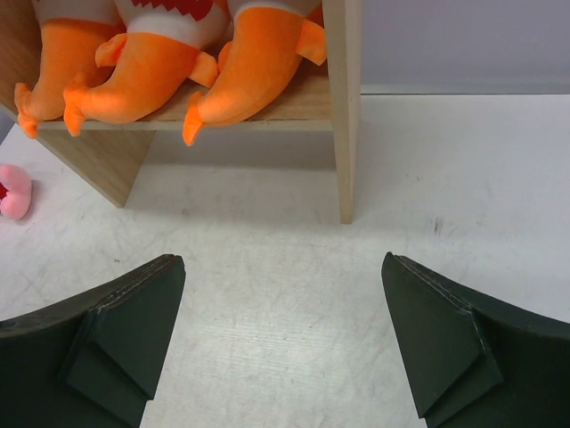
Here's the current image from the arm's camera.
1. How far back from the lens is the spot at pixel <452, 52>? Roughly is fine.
About 55 cm
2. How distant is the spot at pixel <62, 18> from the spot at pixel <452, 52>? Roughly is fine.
About 54 cm
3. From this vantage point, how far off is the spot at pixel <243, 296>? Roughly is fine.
About 49 cm
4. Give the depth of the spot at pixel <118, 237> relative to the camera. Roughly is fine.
About 57 cm
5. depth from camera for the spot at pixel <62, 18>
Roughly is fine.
About 37 cm
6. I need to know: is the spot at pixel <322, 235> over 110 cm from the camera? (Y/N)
N
